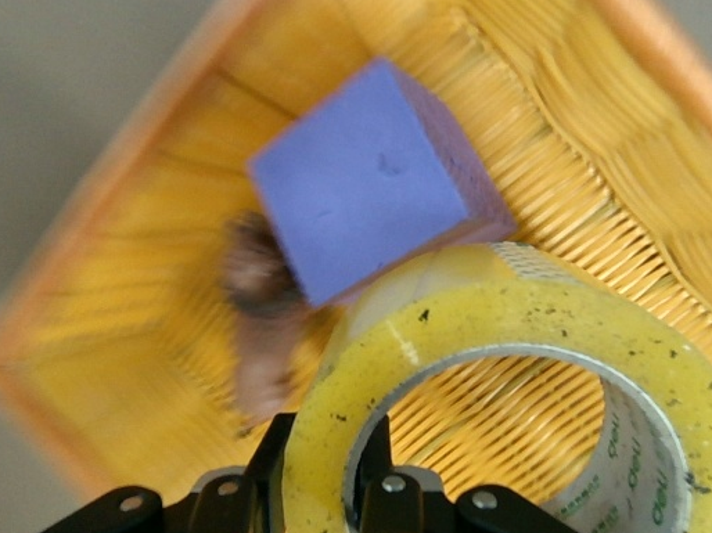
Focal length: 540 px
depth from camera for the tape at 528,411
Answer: 0.241 m
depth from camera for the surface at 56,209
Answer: 0.264 m
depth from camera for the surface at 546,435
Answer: 0.242 m
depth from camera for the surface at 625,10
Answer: 0.138 m
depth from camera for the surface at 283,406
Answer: 0.237 m
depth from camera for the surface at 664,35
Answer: 0.138 m
